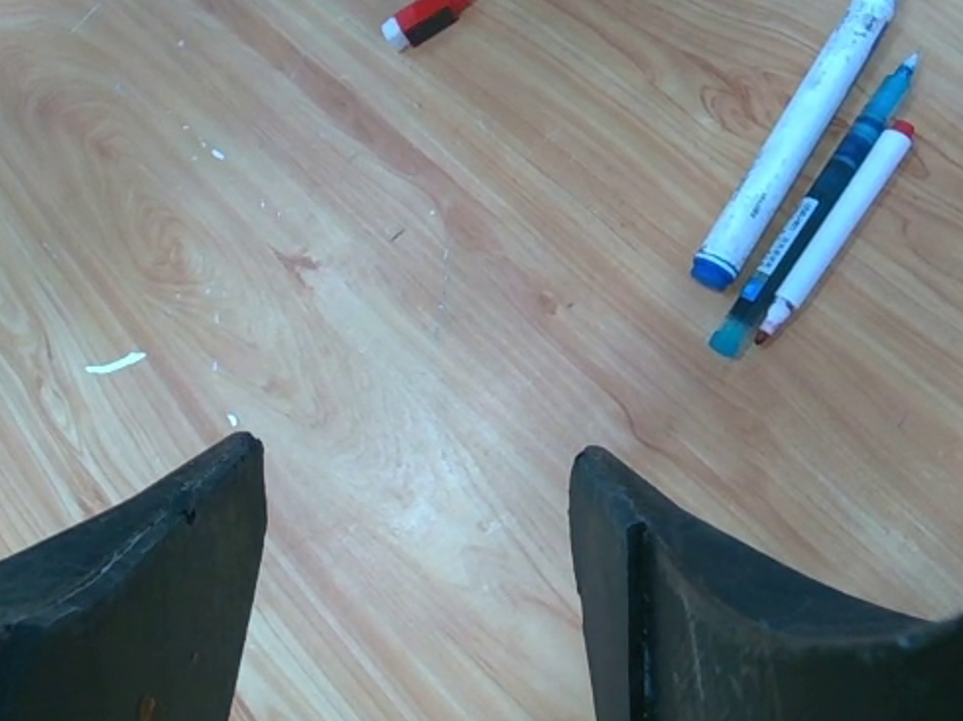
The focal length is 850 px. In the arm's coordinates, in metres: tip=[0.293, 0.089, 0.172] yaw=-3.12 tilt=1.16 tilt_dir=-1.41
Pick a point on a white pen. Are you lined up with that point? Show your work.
White pen: pixel (895, 140)
Spot straight below the gripper: (576, 520)
Gap right in the image ≈ 0.114 m
Gap up in the image ≈ 0.119 m
Image right, in the arm's axes = (cos(yaw), sin(yaw)) = (cos(-3.12), sin(-3.12)) = (-1.000, -0.022)
Image up, in the arm's axes = (-sin(yaw), cos(yaw)) = (0.022, -1.000)
Move = gap right × image right + gap up × image up = 0.114 × (-1.000, -0.022) + 0.119 × (0.022, -1.000) = (-0.111, -0.122) m
New position = tip + move = (0.293, 0.089) + (-0.111, -0.122) = (0.182, -0.033) m
Length of the move = √((-0.111)² + (-0.122)²) = 0.165 m
Lined up (within 0.02 m)? 0.165 ≥ 0.02, so no
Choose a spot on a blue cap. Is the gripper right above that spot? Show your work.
Blue cap: pixel (709, 272)
Spot straight below the gripper: (576, 520)
Gap right in the image ≈ 0.052 m
Gap up in the image ≈ 0.080 m
Image right, in the arm's axes = (cos(yaw), sin(yaw)) = (cos(-3.12), sin(-3.12)) = (-1.000, -0.022)
Image up, in the arm's axes = (-sin(yaw), cos(yaw)) = (0.022, -1.000)
Move = gap right × image right + gap up × image up = 0.052 × (-1.000, -0.022) + 0.080 × (0.022, -1.000) = (-0.050, -0.081) m
New position = tip + move = (0.293, 0.089) + (-0.050, -0.081) = (0.243, 0.008) m
Length of the move = √((-0.050)² + (-0.081)²) = 0.095 m
Lined up (within 0.02 m)? 0.095 ≥ 0.02, so no
